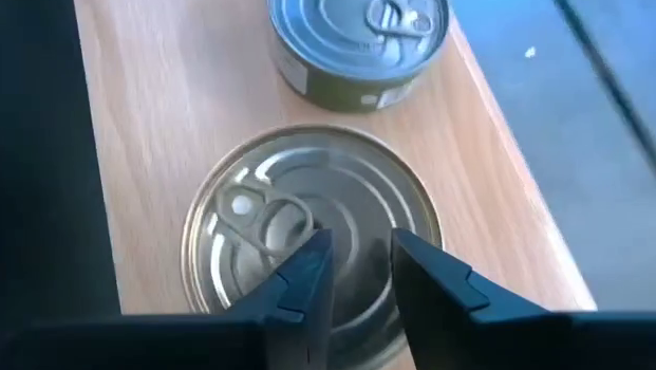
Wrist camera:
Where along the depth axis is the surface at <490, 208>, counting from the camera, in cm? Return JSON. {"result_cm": 16.5}
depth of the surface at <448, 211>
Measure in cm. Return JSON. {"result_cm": 16.3}
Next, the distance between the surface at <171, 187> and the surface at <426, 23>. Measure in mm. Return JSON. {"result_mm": 137}
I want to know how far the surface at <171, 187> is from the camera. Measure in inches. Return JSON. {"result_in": 6.1}
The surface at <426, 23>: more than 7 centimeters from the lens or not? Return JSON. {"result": true}
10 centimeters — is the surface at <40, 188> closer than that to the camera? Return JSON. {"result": false}
